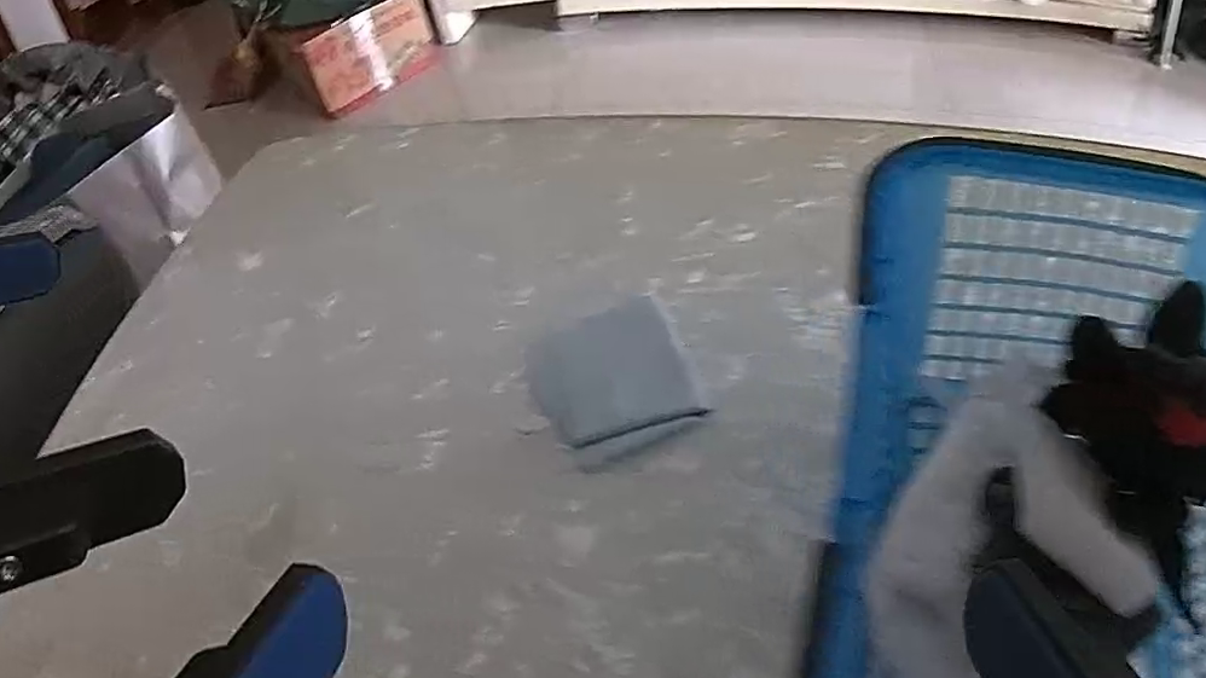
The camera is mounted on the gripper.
> which direction does the blue plastic basket at (896,209) need to be dragged to reach the folded grey-blue cloth at (618,378), right or left?
Left
> Taking the blue plastic basket at (896,209) as the fixed target, in which direction, right or left, must the black plush toy travel within the frame?
Left
> Ignoring horizontal offset, is the blue plastic basket at (896,209) down or up from the folded grey-blue cloth at (618,378) in the frame?
Up
> Which vertical direction in the frame gets the blue plastic basket at (896,209) over to the black plush toy?
Down
